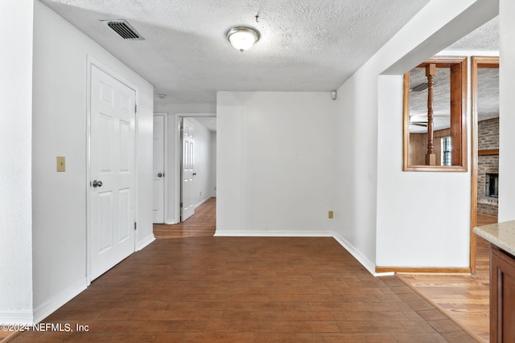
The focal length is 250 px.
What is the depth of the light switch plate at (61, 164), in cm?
189.1
